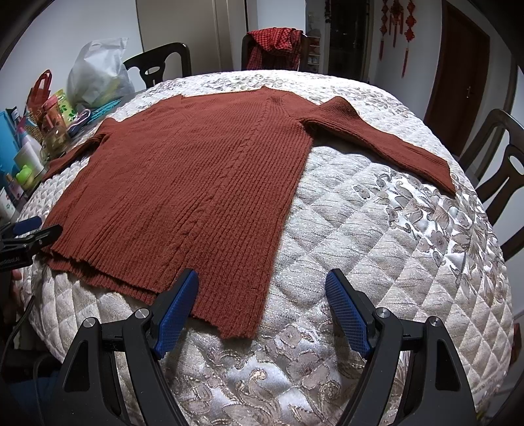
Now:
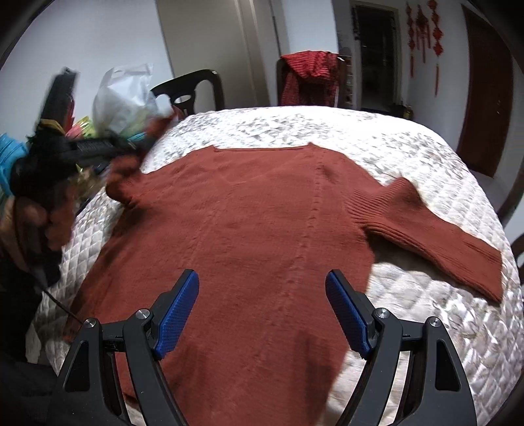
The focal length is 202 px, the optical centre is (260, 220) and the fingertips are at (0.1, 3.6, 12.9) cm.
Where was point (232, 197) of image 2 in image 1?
[196, 118]
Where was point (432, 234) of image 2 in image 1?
[369, 134]
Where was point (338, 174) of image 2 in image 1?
[284, 100]
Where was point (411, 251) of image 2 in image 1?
[349, 140]
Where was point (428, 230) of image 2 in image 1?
[365, 132]
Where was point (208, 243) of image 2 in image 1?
[175, 141]
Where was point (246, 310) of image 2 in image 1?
[203, 171]
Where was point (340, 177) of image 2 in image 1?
[285, 102]
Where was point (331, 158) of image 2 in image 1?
[280, 94]
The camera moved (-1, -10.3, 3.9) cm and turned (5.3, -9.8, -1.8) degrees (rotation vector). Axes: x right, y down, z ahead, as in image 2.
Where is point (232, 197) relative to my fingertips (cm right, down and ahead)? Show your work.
Same point in image 1: (196, 118)
Lens distortion: too large to triangulate
Depth ≈ 25.5 cm
Right of the camera = (x − centre x) × depth / focal length = (232 − 260) × 25.5 / 202 = -3.5 cm
Down from the camera = (y − centre y) × depth / focal length = (197 − 220) × 25.5 / 202 = -2.9 cm
Offset = (right, down, depth) − fingertips = (-3.5, -2.9, 25.5) − (0.1, 3.6, 12.9) = (-3.6, -6.5, 12.6) cm
Between the fingers? no
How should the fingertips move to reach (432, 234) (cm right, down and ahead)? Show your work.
Same point in image 1: (369, 134)
Lens distortion: too large to triangulate
Depth ≈ 15.9 cm
Right of the camera ≈ 18.6 cm
Down from the camera ≈ 1.5 cm
Offset = (right, down, depth) − fingertips = (18.6, 1.5, 15.9) − (0.1, 3.6, 12.9) = (18.5, -2.1, 3.0) cm
Between the fingers? no
